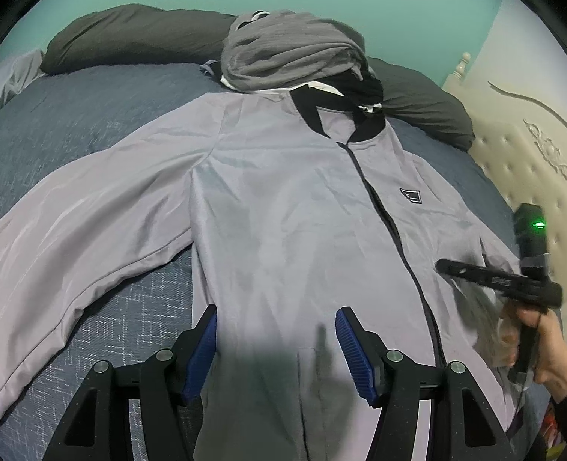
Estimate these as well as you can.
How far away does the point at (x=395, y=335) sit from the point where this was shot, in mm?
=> 178
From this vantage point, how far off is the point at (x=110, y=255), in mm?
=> 137
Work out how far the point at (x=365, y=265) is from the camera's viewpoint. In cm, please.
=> 21.6
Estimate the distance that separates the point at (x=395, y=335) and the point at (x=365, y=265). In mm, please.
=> 75
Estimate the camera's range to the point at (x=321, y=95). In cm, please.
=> 40.1
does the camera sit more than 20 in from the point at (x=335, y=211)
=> No
